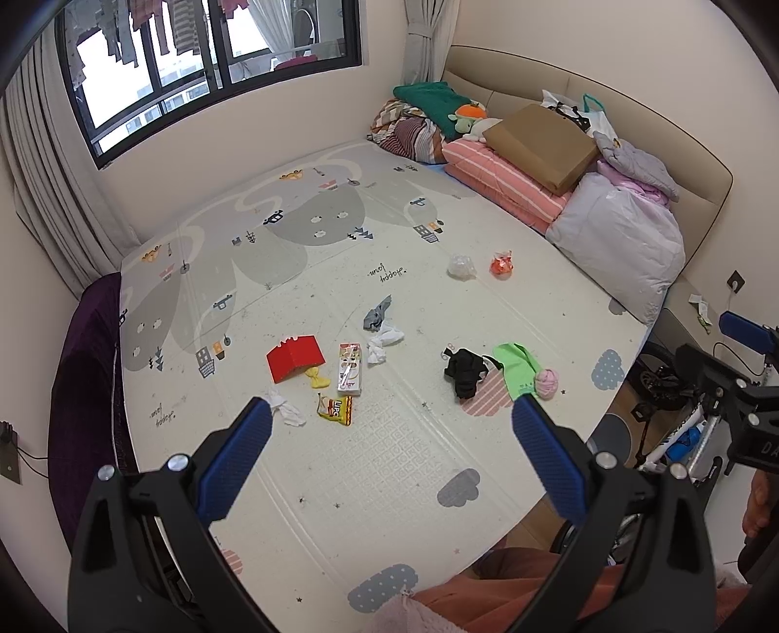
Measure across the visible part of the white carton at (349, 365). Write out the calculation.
Real span ≈ 12.7 cm
Edges: (348, 395), (350, 342)
Apparent span = √((350 - 348)² + (395 - 342)²) = 53 px
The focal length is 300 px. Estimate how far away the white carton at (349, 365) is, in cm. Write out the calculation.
Distance from the camera = focal length × real span / apparent span = 300 × 12.7 / 53 = 71.9 cm
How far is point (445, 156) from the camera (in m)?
1.19
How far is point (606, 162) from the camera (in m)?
0.74
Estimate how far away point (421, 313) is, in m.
0.81
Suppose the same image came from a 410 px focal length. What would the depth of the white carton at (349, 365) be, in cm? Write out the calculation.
Distance from the camera = focal length × real span / apparent span = 410 × 12.7 / 53 = 98.2 cm
